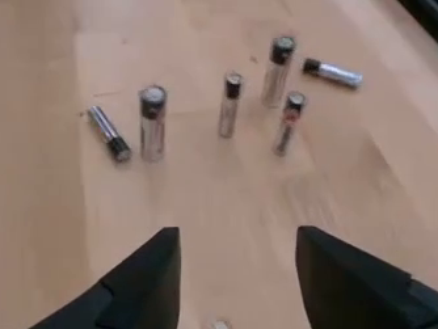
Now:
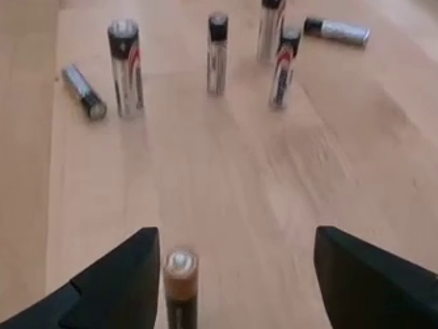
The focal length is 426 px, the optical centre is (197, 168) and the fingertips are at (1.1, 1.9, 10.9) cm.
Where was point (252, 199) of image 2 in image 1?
[259, 245]
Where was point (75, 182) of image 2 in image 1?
[109, 225]
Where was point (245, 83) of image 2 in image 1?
[251, 125]
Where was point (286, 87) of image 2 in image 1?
[289, 139]
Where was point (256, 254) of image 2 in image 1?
[263, 297]
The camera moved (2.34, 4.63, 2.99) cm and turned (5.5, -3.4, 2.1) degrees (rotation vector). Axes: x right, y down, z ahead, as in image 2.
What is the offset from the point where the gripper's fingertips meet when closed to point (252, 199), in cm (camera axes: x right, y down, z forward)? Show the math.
Match in image 1: (259, 245)
Lens distortion: small
Without the rotation = (259, 245) rotated by (-5.5, 3.4, -2.1) degrees = (290, 286)
Shift in y = 286 - 199 = 87 px
Pixels from centre = 286 - 168 = 118 px
Depth = (focal length * move down - pixels from centre * move ahead) / shift = (426 * 4.63 - 118 * 2.99) / 87 = (1972.38 - 352.82) / 87 = 1619.56 / 87 = 18.6 cm
Right of the camera = (x - centre x) * depth / focal length = (252 - 197) * 18.6 / 426 = 2.4 cm
Down from the camera = (y - centre y) * depth / focal length = (199 - 168) * 18.6 / 426 = 1.4 cm
From the fingertips = (right, down, depth) - fingertips = (2.4, 1.4, 18.6) - (1.1, 1.9, 10.9) = (1.3, -0.5, 7.7) cm
Between the fingers? no
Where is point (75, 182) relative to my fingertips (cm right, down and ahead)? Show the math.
Match in image 1: (109, 225)
Lens distortion: small
Without the rotation = (109, 225) rotated by (-5.5, 3.4, -2.1) degrees = (137, 269)
Shift in y = 269 - 182 = 87 px
Pixels from centre = 269 - 168 = 101 px
Depth = (focal length * move down - pixels from centre * move ahead) / shift = (426 * 4.63 - 101 * 2.99) / 87 = (1972.38 - 301.99) / 87 = 1670.39 / 87 = 19.2 cm
Right of the camera = (x - centre x) * depth / focal length = (75 - 197) * 19.2 / 426 = -5.5 cm
Down from the camera = (y - centre y) * depth / focal length = (182 - 168) * 19.2 / 426 = 0.6 cm
From the fingertips = (right, down, depth) - fingertips = (-5.5, 0.6, 19.2) - (1.1, 1.9, 10.9) = (-6.6, -1.3, 8.3) cm
Between the fingers? no
